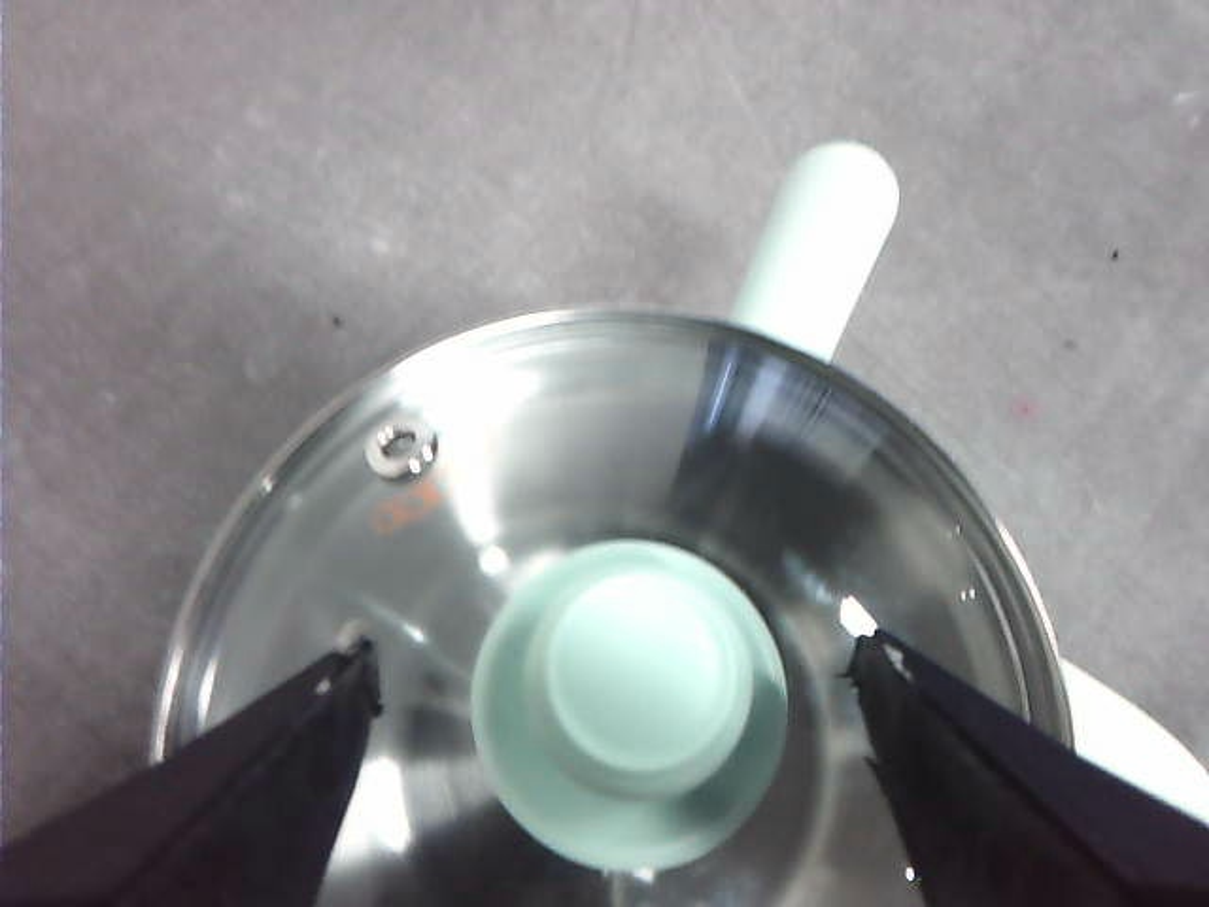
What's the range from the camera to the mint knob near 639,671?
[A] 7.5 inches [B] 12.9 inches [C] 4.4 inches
[C] 4.4 inches
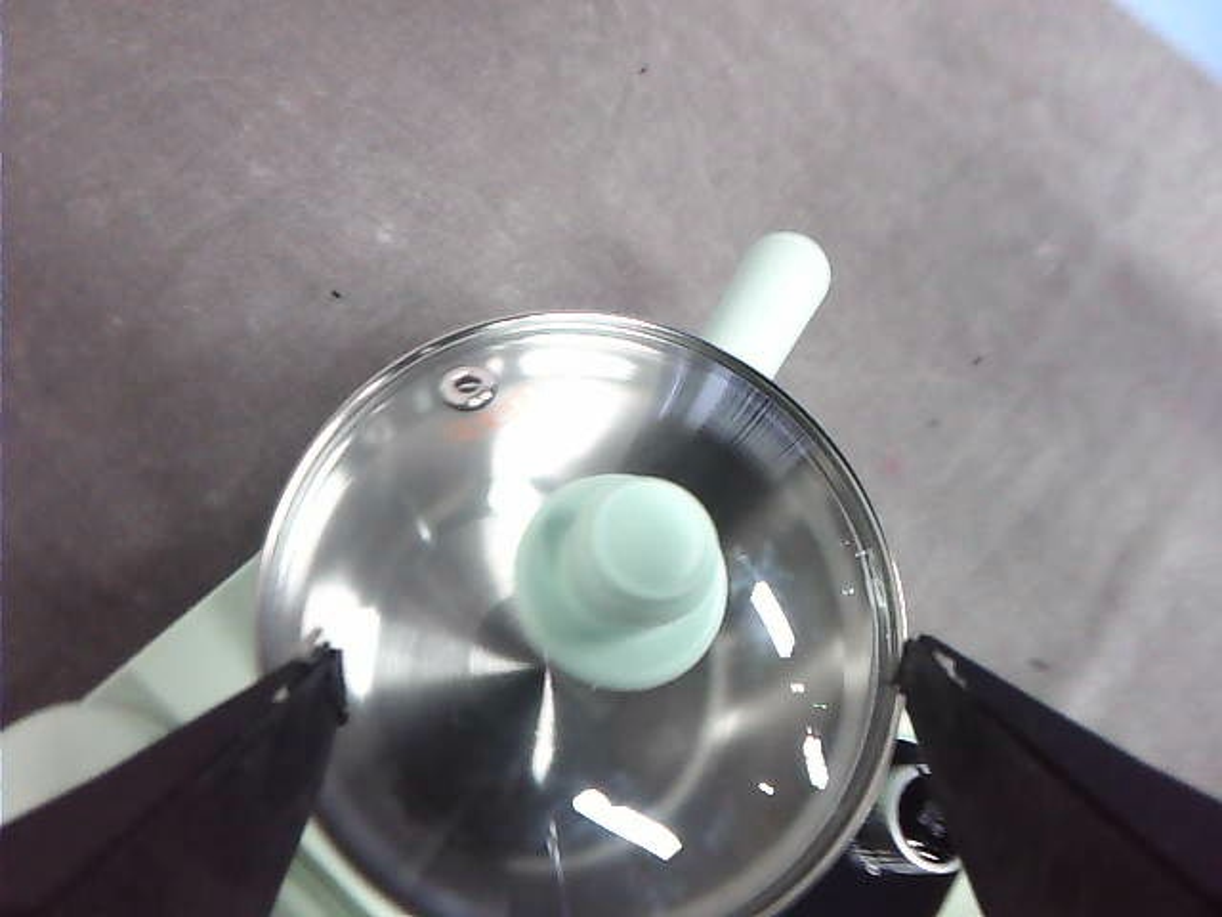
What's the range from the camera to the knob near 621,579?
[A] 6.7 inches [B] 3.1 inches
[A] 6.7 inches
